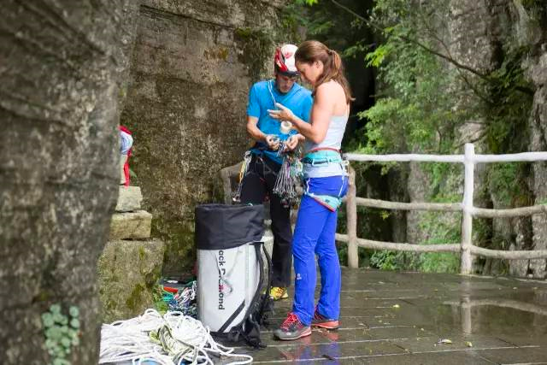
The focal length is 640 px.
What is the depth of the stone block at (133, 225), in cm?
393.1
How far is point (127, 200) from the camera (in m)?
3.984
